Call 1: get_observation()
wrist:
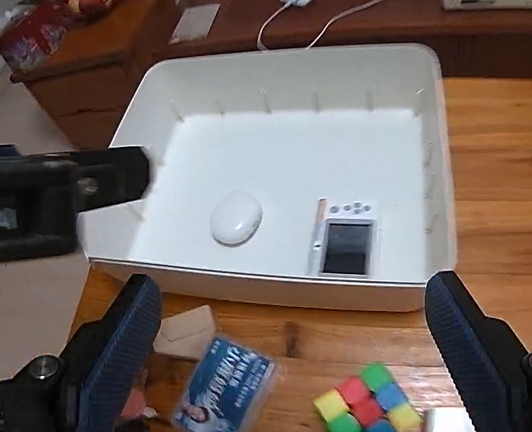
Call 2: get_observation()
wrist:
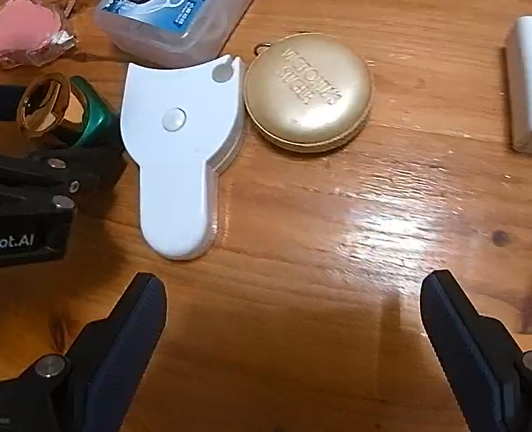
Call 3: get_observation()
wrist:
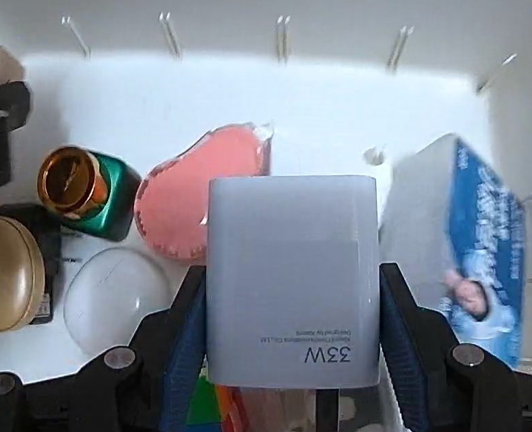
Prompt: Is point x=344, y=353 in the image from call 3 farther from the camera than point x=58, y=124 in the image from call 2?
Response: no

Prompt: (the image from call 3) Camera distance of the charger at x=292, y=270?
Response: 98 mm

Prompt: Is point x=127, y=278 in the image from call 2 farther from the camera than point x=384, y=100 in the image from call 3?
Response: no

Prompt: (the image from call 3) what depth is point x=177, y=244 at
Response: 174 mm

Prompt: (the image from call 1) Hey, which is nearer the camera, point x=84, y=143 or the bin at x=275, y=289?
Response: the bin at x=275, y=289

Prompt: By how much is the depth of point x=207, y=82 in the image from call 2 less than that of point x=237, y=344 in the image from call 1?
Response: 150 mm

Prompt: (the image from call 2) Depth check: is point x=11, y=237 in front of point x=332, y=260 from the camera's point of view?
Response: yes

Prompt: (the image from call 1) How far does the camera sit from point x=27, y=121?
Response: 1726 mm

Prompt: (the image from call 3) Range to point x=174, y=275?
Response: 186 mm

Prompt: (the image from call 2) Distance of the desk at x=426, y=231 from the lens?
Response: 153 mm

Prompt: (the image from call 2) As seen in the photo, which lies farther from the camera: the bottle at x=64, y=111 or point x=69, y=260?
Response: point x=69, y=260

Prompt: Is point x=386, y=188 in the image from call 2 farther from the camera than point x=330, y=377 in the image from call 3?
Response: yes

